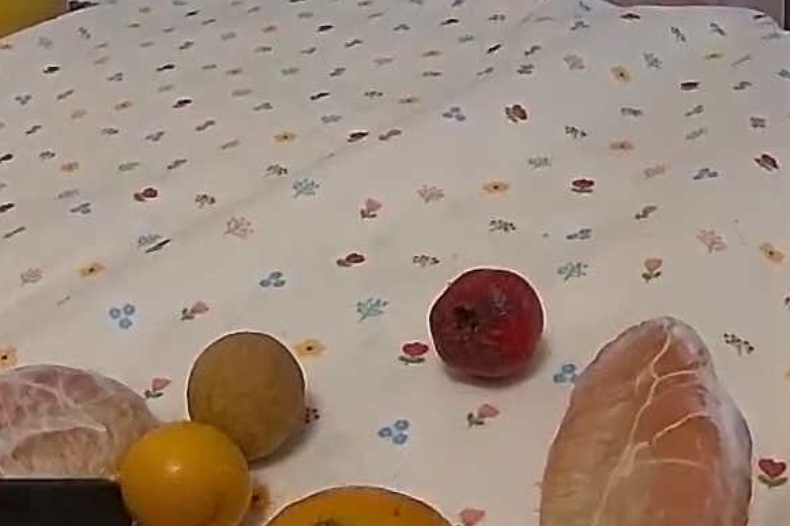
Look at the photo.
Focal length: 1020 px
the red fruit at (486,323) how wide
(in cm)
About 2.6 centimeters
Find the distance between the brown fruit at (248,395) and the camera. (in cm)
About 20.7 centimeters
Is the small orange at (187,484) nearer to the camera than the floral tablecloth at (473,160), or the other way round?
The small orange
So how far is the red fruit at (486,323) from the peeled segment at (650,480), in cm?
About 5.9 centimeters
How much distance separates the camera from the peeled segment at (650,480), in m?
About 0.172 meters
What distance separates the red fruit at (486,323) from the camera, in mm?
About 217 millimeters
